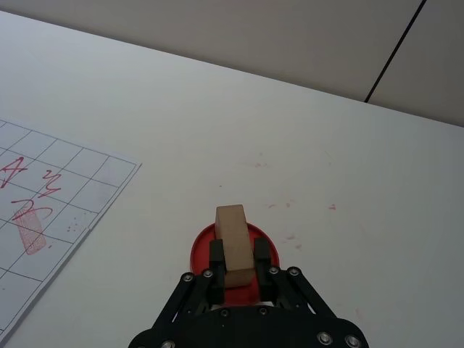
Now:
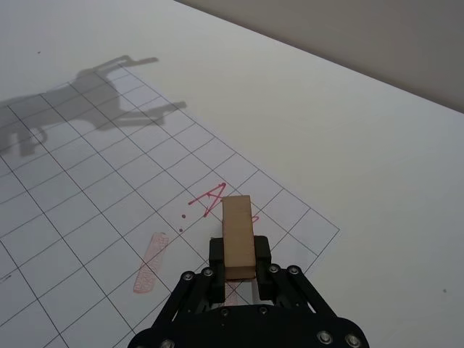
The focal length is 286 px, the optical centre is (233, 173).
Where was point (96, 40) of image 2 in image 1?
out of view
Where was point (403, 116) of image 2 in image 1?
[184, 76]
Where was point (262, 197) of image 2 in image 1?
[62, 159]
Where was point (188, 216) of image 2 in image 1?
out of view
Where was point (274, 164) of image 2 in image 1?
[72, 131]
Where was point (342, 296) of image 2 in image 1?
[143, 211]
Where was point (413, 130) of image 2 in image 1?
[192, 84]
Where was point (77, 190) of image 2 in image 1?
out of view
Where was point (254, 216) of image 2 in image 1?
[56, 175]
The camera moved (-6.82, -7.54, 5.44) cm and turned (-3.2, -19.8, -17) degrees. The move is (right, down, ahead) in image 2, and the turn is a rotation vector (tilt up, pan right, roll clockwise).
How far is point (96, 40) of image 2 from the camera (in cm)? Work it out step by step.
In image 1: out of view, so can't triangulate
Depth by eye ≈ 31.6 cm
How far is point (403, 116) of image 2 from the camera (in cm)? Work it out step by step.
In image 1: (184, 76)
Lens distortion: small
Corrected for the turn = (184, 76) rotated by (3.2, 19.8, 17) degrees = (317, 60)
Shift in x = 317 - 403 = -86 px
Pixels from centre = 317 - 233 = 84 px
Depth = (focal length * move right - pixels from centre * move ahead) / shift = (286 * (-6.82) - 84 * 5.44) / (-86) = (-1950.52 - 456.96) / (-86) = -2407.48 / (-86) = 28.0 cm
